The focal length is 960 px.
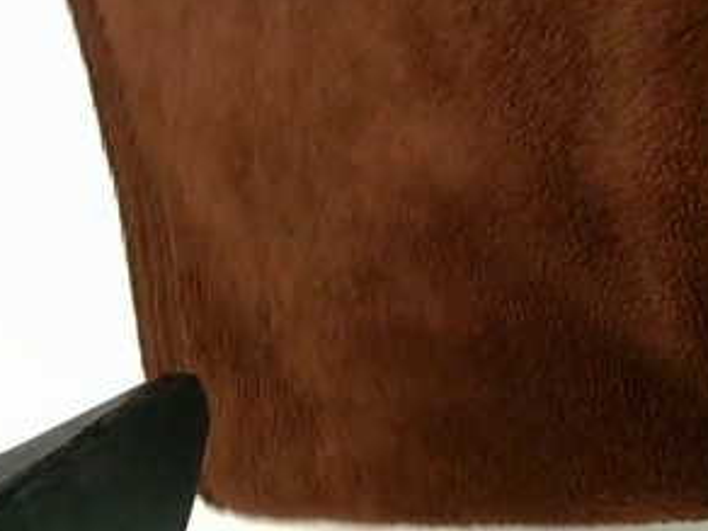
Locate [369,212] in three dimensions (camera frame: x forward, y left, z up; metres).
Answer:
(0.172, -0.003, 0.009)

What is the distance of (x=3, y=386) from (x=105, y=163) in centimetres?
8.4

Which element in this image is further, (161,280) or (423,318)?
(161,280)

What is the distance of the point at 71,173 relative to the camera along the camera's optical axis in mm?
231

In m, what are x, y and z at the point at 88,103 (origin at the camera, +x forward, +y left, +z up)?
(0.220, 0.057, 0.035)

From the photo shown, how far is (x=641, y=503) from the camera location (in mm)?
154

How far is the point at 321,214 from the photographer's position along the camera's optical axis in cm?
17.9

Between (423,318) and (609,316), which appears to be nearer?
(609,316)

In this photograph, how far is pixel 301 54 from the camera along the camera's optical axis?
172 millimetres

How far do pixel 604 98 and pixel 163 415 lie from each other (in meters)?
0.08

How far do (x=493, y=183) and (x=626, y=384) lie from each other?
0.04 meters

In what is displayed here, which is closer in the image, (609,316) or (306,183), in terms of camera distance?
(609,316)

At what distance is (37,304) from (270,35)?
112mm

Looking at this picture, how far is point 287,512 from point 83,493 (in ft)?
0.32

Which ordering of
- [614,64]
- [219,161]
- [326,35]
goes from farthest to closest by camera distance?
[219,161] > [326,35] > [614,64]

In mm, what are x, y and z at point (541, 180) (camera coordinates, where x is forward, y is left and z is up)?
(149, -30, 13)

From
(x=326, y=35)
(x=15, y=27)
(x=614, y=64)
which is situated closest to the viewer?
(x=614, y=64)

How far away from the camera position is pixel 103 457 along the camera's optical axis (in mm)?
119

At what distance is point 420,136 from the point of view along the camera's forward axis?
16.1 cm

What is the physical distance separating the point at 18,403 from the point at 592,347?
17.6cm

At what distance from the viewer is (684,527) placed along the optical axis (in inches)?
6.30

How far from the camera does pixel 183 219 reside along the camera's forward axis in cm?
20.2

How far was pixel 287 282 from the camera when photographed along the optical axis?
0.617 ft
